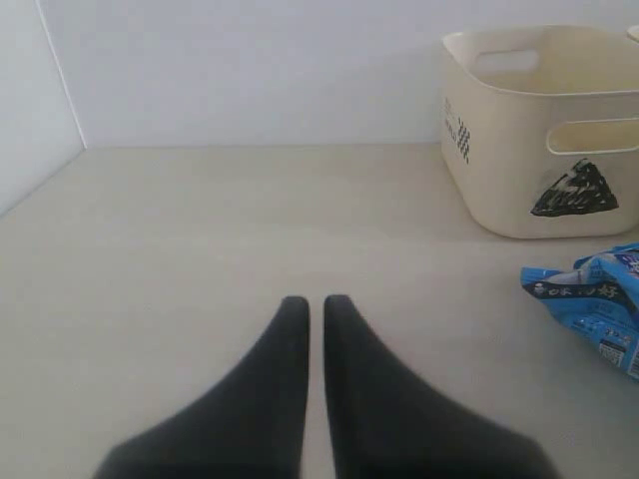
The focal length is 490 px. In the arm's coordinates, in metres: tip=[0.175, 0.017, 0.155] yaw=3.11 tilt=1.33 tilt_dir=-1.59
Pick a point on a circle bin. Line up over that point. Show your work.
Circle bin: pixel (540, 119)
Spot straight below the gripper: below the image
Error right in the image: about 0.165 m
Error up in the image: about 0.271 m
Image right, in the arm's axes = (cos(yaw), sin(yaw)) = (cos(3.11), sin(3.11)) = (-1.000, 0.032)
Image up, in the arm's axes = (-sin(yaw), cos(yaw)) = (-0.032, -1.000)
Move = error right * image right + error up * image up = 0.165 * (-1.000, 0.032) + 0.271 * (-0.032, -1.000) = (-0.174, -0.266) m
New position = tip + move = (0.175, 0.017) + (-0.174, -0.266) = (0.001, -0.249) m
Distance to move = sqrt((-0.174)^2 + (-0.266)^2) = 0.318 m
Lined up before moving (within 0.02 m)? 0.318 >= 0.02, so no
